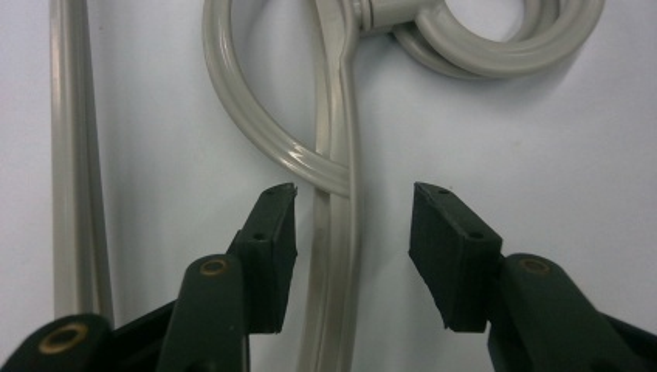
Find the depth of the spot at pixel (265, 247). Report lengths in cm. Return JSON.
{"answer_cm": 7.0}

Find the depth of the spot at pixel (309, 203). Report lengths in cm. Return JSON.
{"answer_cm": 12.8}

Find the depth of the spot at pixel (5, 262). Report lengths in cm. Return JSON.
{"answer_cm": 13.6}

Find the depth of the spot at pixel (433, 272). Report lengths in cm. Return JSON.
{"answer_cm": 8.5}

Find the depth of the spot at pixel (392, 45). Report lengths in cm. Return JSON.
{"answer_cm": 13.4}

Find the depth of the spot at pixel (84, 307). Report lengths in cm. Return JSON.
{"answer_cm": 9.8}

